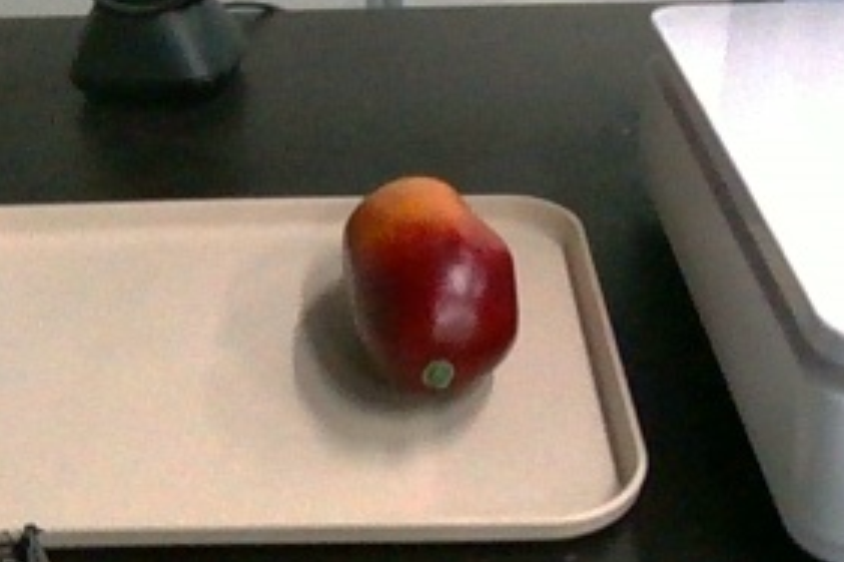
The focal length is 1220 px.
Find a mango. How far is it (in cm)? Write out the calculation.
Location: (431, 290)
Endpoints: (353, 297), (516, 270)
Size in pixels = sqrt((516 - 353)^2 + (297 - 270)^2) = 165 px
Physical size ≈ 5.9 cm
Distance from the camera = focal length * physical size / size in pixels = 1220 * 5.9 / 165 = 43.6 cm
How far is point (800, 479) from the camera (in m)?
0.343
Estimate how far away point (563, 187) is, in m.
0.590
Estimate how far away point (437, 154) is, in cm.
63.1
